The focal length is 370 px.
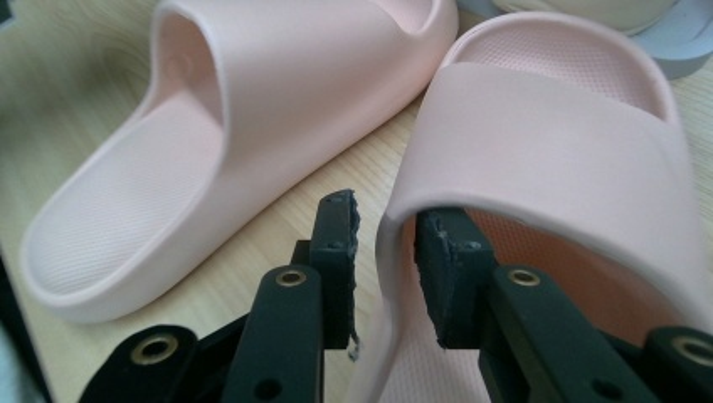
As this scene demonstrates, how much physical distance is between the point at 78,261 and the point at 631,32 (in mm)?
275

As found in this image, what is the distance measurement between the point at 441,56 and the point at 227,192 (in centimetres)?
12.7

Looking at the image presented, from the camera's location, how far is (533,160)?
0.269 feet

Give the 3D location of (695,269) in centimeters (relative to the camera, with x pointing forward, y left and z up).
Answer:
(7.4, -6.9, -1.4)

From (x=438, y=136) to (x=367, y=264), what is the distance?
89 millimetres

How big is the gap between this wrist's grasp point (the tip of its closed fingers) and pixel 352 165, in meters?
0.084

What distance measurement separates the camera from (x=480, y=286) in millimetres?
74

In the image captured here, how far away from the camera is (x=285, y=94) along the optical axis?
15.1cm

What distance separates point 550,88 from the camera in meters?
0.100

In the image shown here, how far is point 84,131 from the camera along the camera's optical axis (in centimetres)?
25.1

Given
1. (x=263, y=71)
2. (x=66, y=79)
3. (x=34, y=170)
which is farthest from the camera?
(x=66, y=79)

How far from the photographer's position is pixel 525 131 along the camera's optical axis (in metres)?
0.088

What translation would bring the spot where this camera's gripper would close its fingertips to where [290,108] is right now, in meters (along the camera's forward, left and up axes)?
(0.044, 0.037, 0.046)

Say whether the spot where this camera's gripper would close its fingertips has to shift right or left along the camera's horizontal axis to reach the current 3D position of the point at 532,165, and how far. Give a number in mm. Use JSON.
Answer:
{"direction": "right", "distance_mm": 30}

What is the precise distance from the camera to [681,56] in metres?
0.165

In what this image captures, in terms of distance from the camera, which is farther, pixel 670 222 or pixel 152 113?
pixel 152 113

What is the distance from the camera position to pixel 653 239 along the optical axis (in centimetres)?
7.3

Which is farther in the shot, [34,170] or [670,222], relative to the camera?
[34,170]

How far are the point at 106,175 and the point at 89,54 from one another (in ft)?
0.570

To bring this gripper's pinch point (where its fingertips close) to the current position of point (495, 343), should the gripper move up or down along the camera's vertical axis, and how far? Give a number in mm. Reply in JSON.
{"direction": "down", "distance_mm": 21}

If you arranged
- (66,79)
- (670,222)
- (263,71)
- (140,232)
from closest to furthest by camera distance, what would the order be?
(670,222), (263,71), (140,232), (66,79)

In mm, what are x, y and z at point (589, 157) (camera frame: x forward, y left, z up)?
(83, -54, 10)

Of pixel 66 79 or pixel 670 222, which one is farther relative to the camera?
pixel 66 79

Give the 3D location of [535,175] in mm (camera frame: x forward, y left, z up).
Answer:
(79, -39, 6)

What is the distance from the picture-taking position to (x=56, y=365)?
180 millimetres

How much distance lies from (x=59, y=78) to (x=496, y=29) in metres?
0.322

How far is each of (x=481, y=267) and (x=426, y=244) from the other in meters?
0.016
